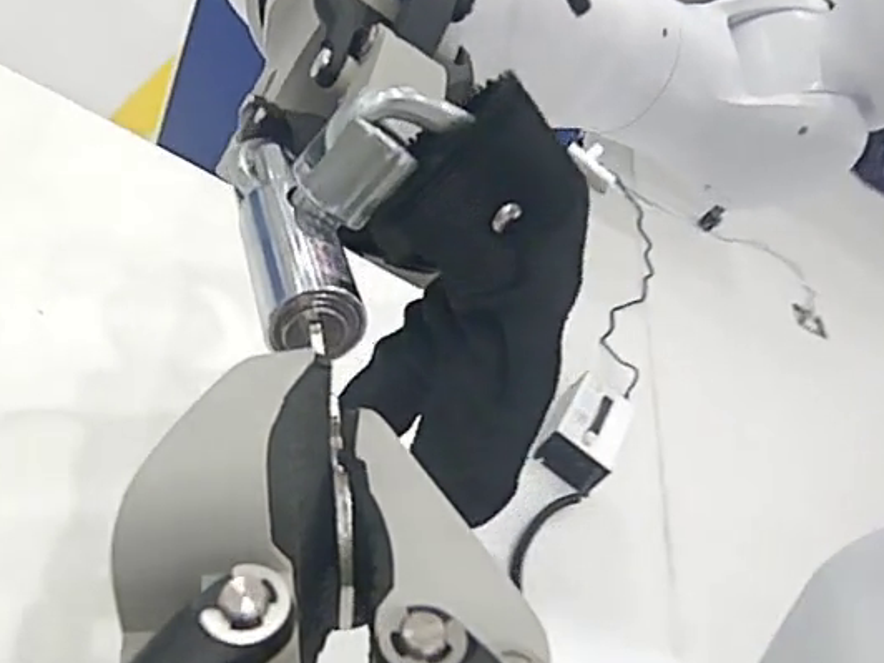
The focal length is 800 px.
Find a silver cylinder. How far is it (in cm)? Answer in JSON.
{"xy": [294, 255], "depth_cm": 15.2}
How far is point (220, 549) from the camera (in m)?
0.10
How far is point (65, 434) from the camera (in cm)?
45.3
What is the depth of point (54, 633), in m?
0.38
